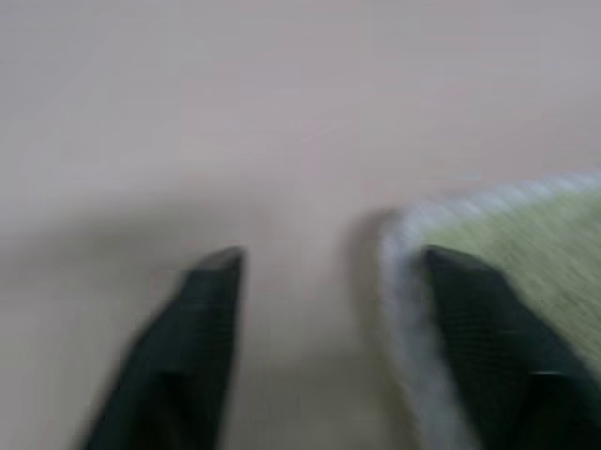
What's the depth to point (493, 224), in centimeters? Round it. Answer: About 11 centimeters from the camera.
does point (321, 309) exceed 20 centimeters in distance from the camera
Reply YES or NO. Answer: NO
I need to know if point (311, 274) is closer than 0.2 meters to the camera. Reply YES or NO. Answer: YES
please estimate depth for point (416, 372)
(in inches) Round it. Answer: The camera is 4 inches from point (416, 372).
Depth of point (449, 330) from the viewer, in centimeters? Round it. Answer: 8 centimeters, roughly.
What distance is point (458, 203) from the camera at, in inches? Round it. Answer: The camera is 4 inches from point (458, 203).
